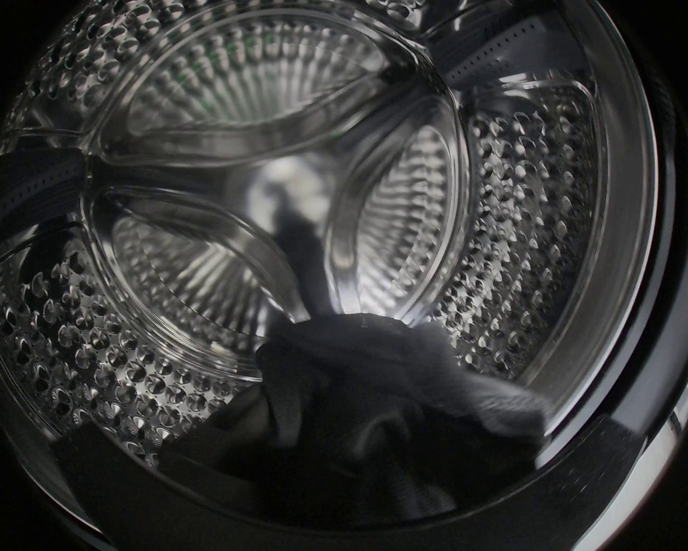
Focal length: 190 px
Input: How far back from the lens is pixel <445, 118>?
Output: 6.9 inches
